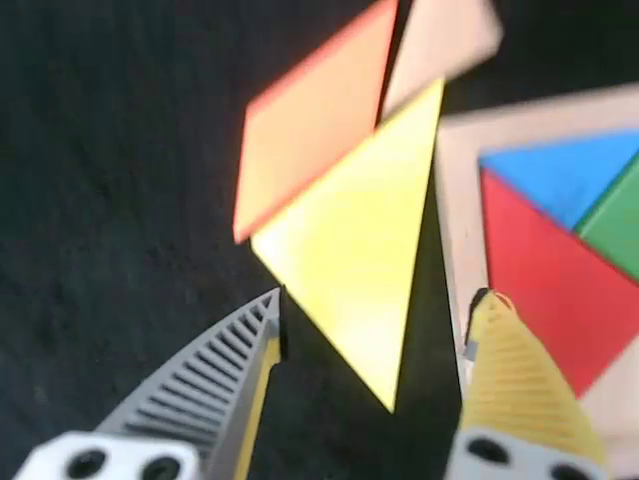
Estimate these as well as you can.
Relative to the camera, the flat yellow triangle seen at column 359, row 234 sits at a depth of 5.2 inches.
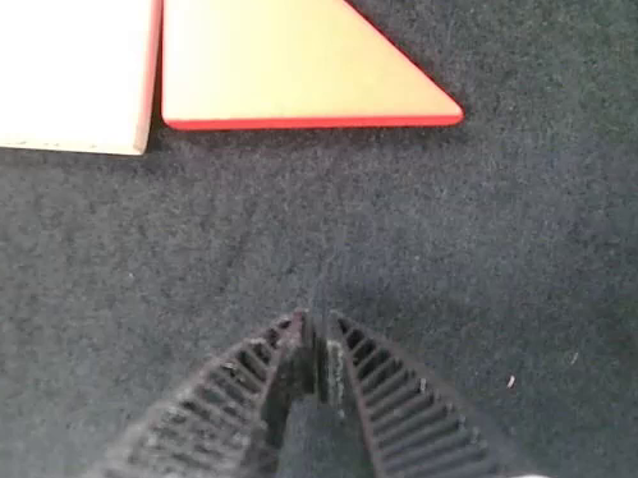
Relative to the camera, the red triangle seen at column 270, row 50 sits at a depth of 5.8 inches.
